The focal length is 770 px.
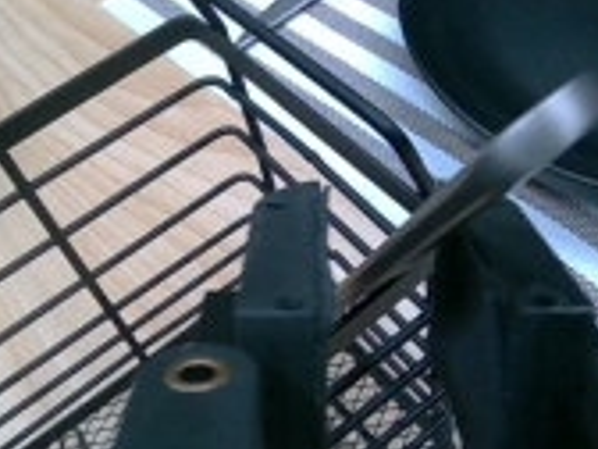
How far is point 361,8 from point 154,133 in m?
0.111

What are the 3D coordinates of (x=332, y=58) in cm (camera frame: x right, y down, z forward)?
(1.5, -7.2, 33.4)

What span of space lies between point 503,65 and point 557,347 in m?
0.248

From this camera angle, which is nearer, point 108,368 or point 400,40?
point 108,368

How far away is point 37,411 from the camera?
0.850 feet

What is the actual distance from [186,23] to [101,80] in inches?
0.83

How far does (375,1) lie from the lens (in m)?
0.352

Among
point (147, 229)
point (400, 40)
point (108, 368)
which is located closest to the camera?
point (108, 368)

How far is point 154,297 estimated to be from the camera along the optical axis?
278 mm

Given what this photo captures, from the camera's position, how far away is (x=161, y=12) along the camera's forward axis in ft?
1.228

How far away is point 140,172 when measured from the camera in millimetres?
315

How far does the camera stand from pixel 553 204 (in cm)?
27.2

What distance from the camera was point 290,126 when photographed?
1.037 ft

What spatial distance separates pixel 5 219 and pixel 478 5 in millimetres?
214

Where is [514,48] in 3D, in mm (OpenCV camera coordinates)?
(87, -71, 308)

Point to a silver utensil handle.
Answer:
(485,183)

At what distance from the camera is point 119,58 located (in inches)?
6.22
